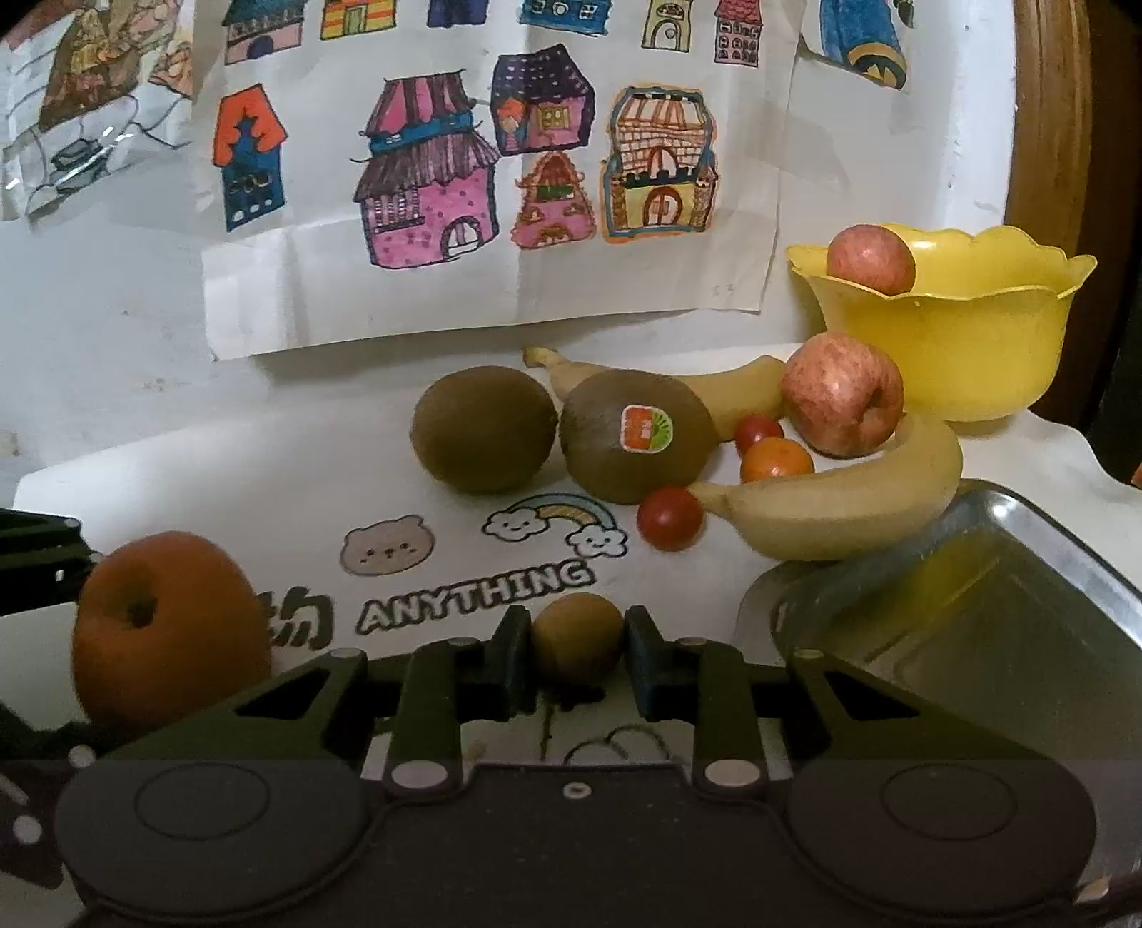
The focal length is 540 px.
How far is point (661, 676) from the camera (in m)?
0.098
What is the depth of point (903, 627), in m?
0.171
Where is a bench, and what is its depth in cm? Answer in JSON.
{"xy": [215, 500], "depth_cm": 22.4}
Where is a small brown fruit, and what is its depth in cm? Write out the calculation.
Pixel: (577, 637)
Opposite edges: (578, 593), (578, 686)
Size in the image = 686 - 593 = 93 px
Physical size ≈ 2.4 cm
Distance = focal length * physical size / size in the image = 540 * 2.4 / 93 = 13.9 cm
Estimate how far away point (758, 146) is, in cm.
28.9
